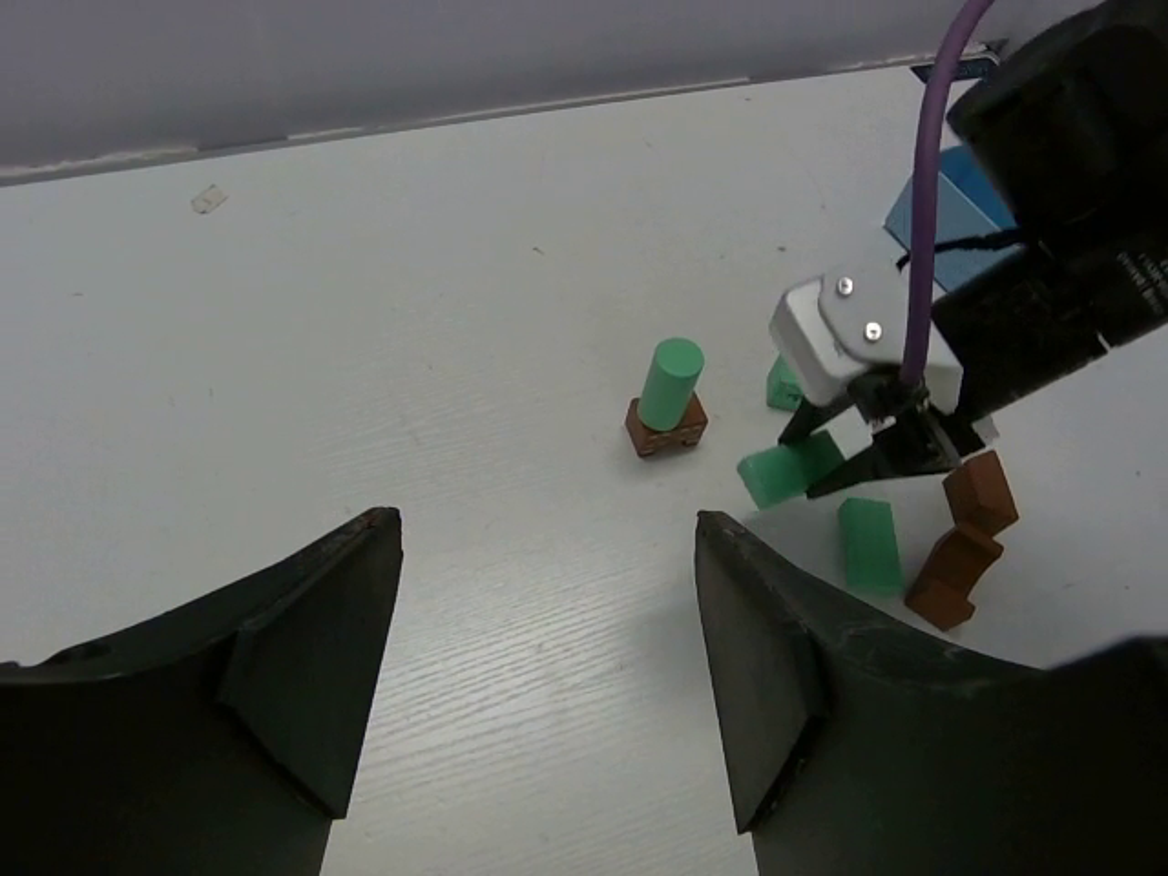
[request] Is the green cube at (873, 573) to the right of the green cylinder or to the left of it, in the image?
[reply] Right
[request] Looking at this image, is the green cylinder narrow enough for a gripper whose fingers open to 0.07 m?
[reply] Yes
[request] Is the green cube at (873, 573) too wide for the fingers, given they open to 0.06 m?
[reply] No
[request] Versus the green cylinder, is the small brown block at (979, 493) further right or further left in the image?
[reply] Right
[request] Tell me if the small brown block at (979, 493) is up or down from the green cylinder in this photo.
[reply] Down
[request] Which way does the green cube at (873, 573) have to go in the picture to reach the green cylinder? Up or down?
[reply] Up
